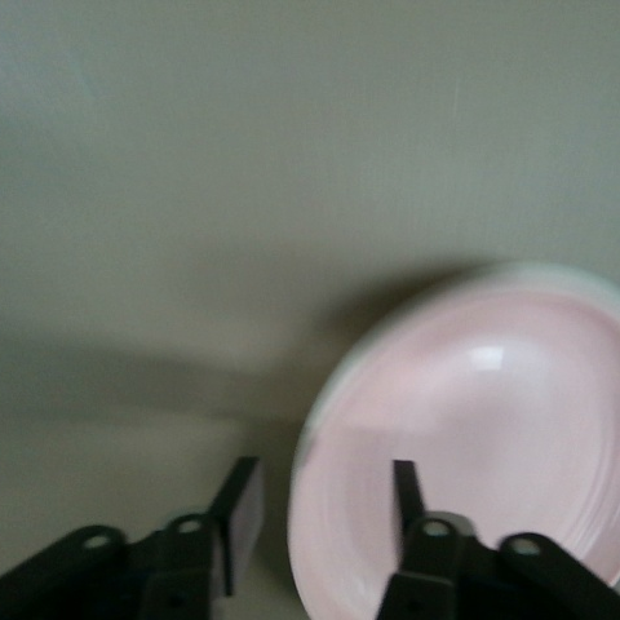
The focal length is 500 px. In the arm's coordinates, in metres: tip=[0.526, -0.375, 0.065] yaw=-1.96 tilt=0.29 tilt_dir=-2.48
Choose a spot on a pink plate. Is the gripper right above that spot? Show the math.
Pink plate: pixel (523, 381)
Going straight down, the gripper lands at: (309, 457)
Error right in the picture ≈ 0.102 m
Error up in the picture ≈ 0.016 m
Picture right, in the arm's axes = (cos(yaw), sin(yaw)) = (cos(-1.96), sin(-1.96)) = (-0.379, -0.925)
Picture up, in the arm's axes = (-sin(yaw), cos(yaw)) = (0.925, -0.379)
Move = error right * picture right + error up * picture up = 0.102 * (-0.379, -0.925) + 0.016 * (0.925, -0.379) = (-0.024, -0.100) m
New position = tip + move = (0.526, -0.375) + (-0.024, -0.100) = (0.502, -0.475) m
Length of the move = sqrt((-0.024)^2 + (-0.100)^2) = 0.103 m
Lined up (within 0.02 m)? 0.103 >= 0.02, so no
